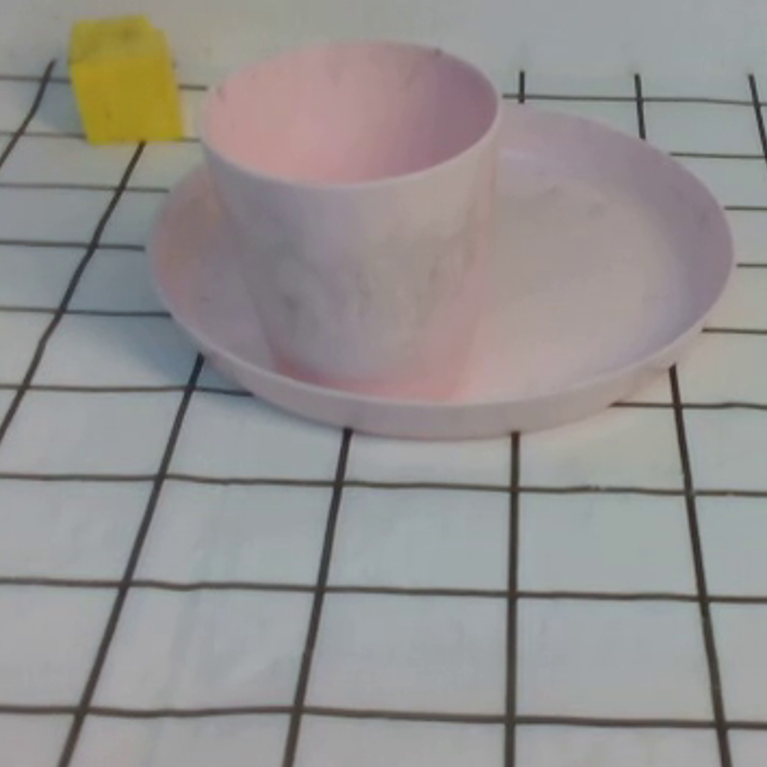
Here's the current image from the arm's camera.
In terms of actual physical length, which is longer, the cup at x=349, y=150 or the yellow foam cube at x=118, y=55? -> the cup
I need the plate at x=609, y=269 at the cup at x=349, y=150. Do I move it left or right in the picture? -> left
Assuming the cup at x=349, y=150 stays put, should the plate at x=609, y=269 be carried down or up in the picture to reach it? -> up
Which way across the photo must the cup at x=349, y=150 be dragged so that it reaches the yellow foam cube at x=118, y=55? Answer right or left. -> left
